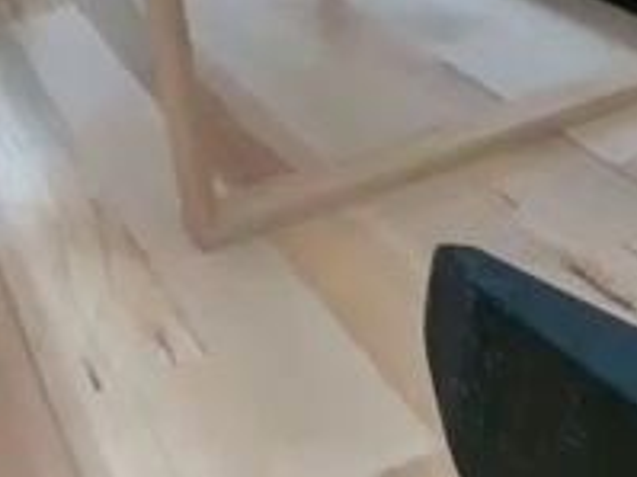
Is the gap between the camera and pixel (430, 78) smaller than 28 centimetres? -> no
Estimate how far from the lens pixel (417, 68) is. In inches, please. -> Pixel (417, 68) sits about 20.4 inches away.
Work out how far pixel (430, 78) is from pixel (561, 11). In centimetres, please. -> Close to 9.5 centimetres.
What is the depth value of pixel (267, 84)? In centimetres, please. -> I'd estimate 51.7 centimetres.
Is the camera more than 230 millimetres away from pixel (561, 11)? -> yes
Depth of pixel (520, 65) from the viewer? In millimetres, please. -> It's 511 millimetres away.
